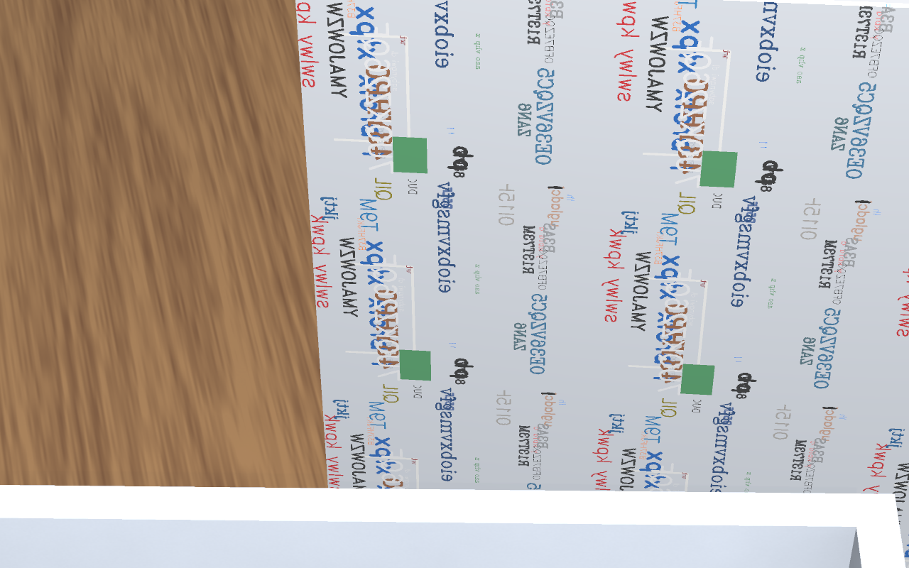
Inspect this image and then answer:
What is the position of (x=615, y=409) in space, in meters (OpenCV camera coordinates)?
(0.050, 0.039, 0.736)

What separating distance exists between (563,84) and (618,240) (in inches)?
2.40

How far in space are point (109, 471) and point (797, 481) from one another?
0.286 m

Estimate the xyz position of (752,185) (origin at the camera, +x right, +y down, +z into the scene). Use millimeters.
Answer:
(84, -28, 665)

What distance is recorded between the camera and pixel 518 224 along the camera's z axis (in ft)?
2.239

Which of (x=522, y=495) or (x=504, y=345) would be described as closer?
(x=522, y=495)

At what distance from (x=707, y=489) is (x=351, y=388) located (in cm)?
12.1

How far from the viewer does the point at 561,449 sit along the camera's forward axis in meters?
0.751

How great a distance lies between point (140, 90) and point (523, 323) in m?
0.402

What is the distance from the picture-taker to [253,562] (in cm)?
68.1

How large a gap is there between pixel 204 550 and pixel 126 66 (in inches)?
17.46

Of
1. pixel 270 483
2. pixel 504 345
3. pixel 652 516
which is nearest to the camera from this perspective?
pixel 652 516

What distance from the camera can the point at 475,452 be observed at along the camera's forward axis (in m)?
0.755

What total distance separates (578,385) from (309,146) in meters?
0.123

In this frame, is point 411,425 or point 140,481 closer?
point 411,425

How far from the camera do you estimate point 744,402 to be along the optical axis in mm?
729

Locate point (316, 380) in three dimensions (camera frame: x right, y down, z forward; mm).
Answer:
(-55, 38, 937)

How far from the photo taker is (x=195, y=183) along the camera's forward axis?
1020mm

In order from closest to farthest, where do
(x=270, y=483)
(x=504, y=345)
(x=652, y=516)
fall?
(x=652, y=516) → (x=504, y=345) → (x=270, y=483)

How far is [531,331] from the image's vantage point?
71.3 centimetres

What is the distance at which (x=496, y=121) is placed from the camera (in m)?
0.655

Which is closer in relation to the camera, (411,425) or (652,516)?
(652,516)

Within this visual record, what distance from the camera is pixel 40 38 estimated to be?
1.091 metres
